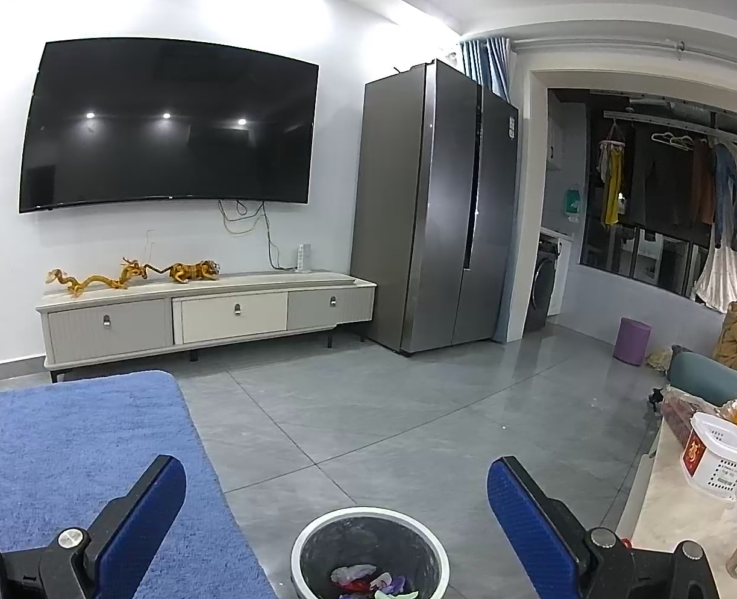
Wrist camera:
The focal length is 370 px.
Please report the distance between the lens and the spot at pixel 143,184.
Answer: Approximately 147.9 centimeters.
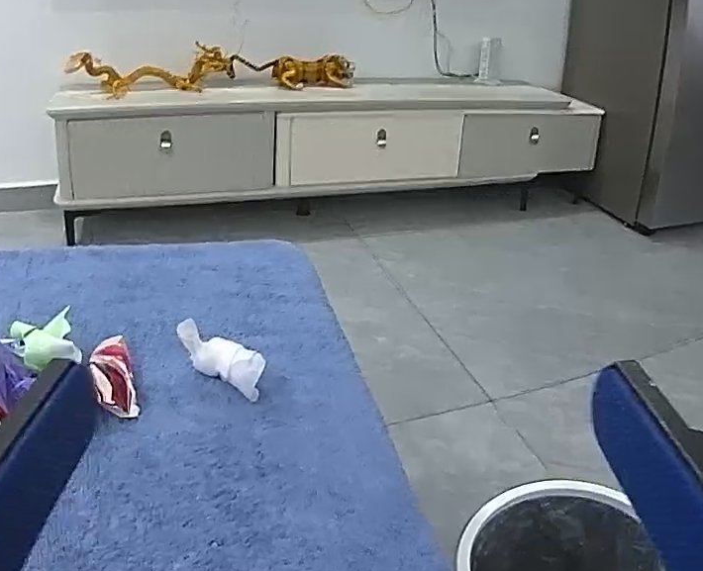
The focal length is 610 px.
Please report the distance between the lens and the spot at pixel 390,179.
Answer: Approximately 186.6 centimeters.
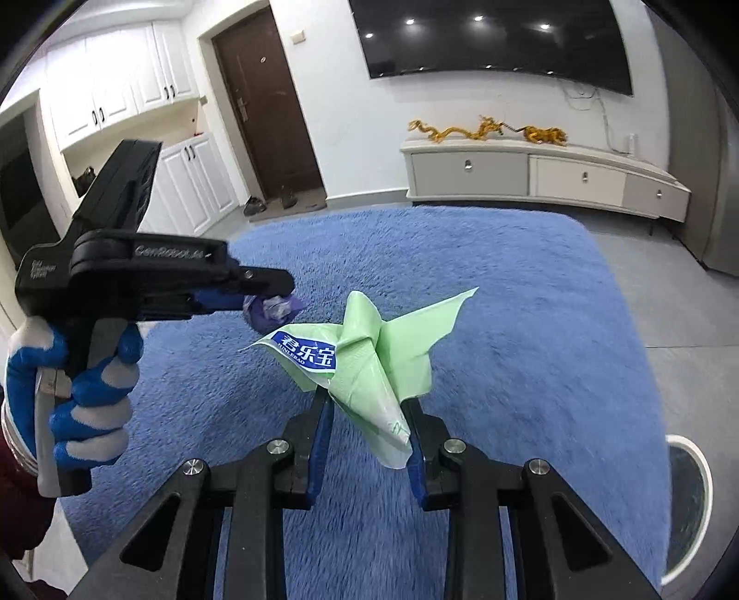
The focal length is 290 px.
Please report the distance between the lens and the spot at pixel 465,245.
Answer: Approximately 29.5 centimeters.
